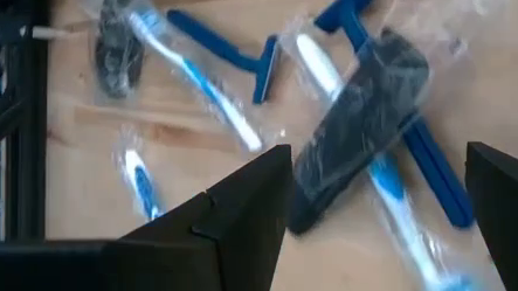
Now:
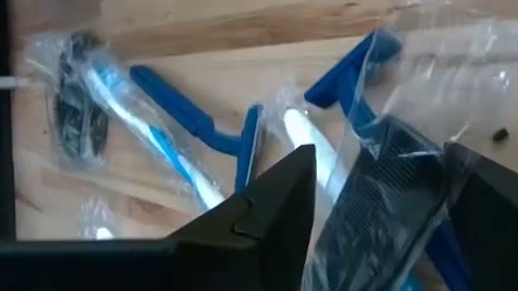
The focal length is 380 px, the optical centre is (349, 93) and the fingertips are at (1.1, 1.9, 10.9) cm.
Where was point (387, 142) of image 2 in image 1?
[387, 49]
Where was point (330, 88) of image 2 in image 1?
[335, 15]
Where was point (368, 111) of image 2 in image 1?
[365, 33]
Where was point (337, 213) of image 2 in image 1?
[336, 108]
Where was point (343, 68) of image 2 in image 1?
out of view
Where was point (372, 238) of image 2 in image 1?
[364, 125]
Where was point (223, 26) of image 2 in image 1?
out of view
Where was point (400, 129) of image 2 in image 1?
[396, 37]
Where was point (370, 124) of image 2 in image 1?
[368, 40]
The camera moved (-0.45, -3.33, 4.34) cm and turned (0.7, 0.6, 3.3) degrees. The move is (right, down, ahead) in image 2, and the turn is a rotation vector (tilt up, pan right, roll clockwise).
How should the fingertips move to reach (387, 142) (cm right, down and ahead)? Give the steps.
In image 1: (387, 49)
Lens distortion: small
Without the rotation = (387, 49) rotated by (-0.7, -0.6, -3.3) degrees = (380, 52)
Parallax in y = 52 - 142 = -90 px
Pixels from centre = 52 - 93 = -41 px
Depth = (focal length × move down - pixels from centre × move ahead) / parallax = (380 × (-3.33) - (-41) × 4.34) / (-90) = (-1265.4 - (-177.94)) / (-90) = -1087.46 / (-90) = 12.1 cm
Right of the camera = (x - centre x) × depth / focal length = (387 - 349) × 12.1 / 380 = 1.2 cm
Down from the camera = (y - centre y) × depth / focal length = (142 - 93) × 12.1 / 380 = 1.6 cm
From the fingertips = (right, down, depth) - fingertips = (1.2, 1.6, 12.1) - (1.1, 1.9, 10.9) = (0.1, -0.3, 1.2) cm
Between the fingers? maybe
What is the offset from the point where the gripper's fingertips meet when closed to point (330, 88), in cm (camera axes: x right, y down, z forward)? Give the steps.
In image 1: (335, 15)
Lens distortion: small
Without the rotation = (335, 15) rotated by (-0.7, -0.6, -3.3) degrees = (327, 21)
Parallax in y = 21 - 88 = -67 px
Pixels from centre = 21 - 93 = -72 px
Depth = (focal length × move down - pixels from centre × move ahead) / parallax = (380 × (-3.33) - (-72) × 4.34) / (-67) = (-1265.4 - (-312.48)) / (-67) = -952.92 / (-67) = 14.2 cm
Right of the camera = (x - centre x) × depth / focal length = (330 - 349) × 14.2 / 380 = -0.7 cm
Down from the camera = (y - centre y) × depth / focal length = (88 - 93) × 14.2 / 380 = -0.2 cm
From the fingertips = (right, down, depth) - fingertips = (-0.7, -0.2, 14.2) - (1.1, 1.9, 10.9) = (-1.8, -2.1, 3.3) cm
Between the fingers? no
